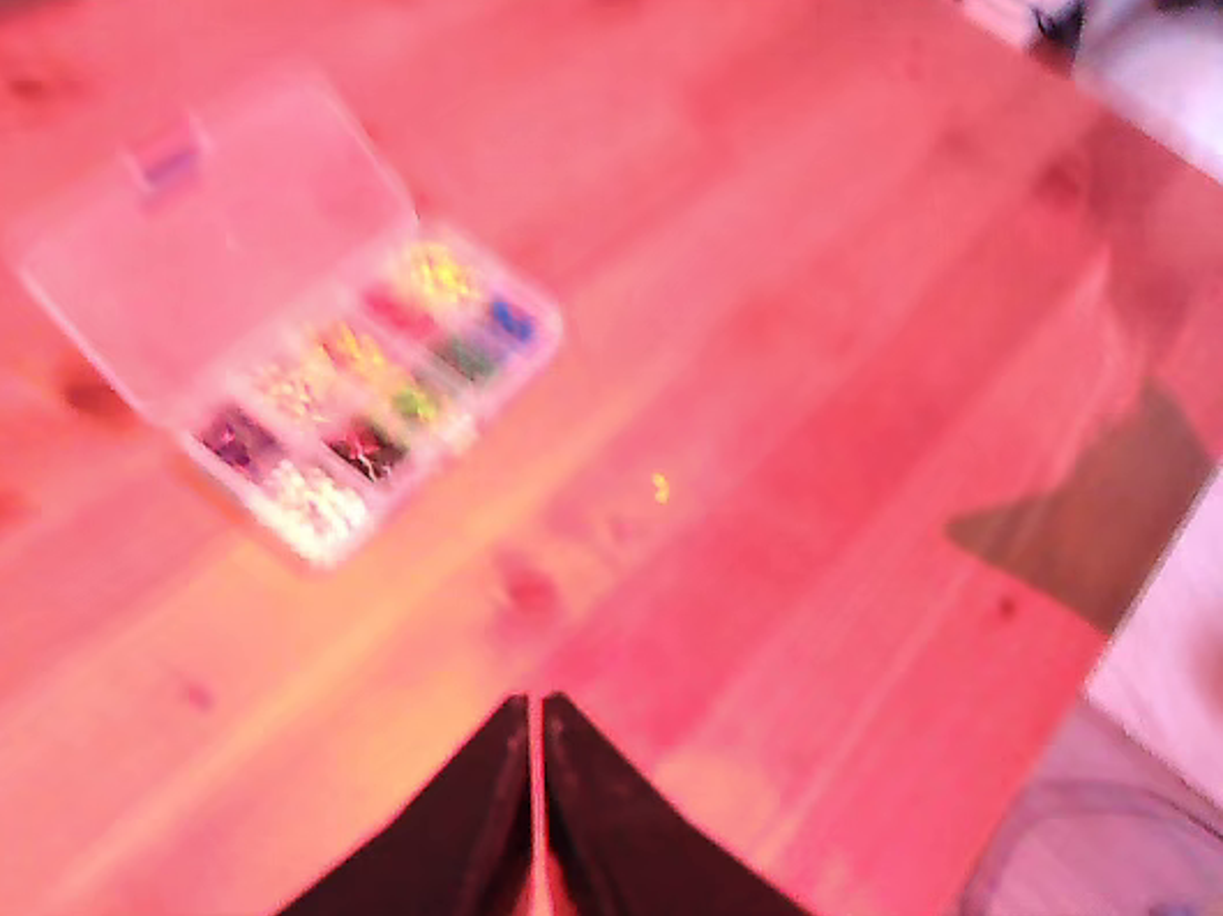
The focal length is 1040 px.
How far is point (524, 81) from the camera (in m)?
0.450
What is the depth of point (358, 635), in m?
0.311
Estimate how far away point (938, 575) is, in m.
0.361
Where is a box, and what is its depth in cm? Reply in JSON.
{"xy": [324, 342], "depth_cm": 35.3}
